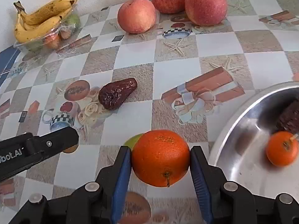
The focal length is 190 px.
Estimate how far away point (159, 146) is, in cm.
11.1
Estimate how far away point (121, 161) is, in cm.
10.1
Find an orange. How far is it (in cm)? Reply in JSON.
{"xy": [160, 157], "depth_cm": 10.7}
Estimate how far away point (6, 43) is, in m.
0.538
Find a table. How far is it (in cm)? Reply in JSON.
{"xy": [221, 42], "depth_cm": 27.4}
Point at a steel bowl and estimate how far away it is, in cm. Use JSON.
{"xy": [224, 138], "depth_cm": 16.9}
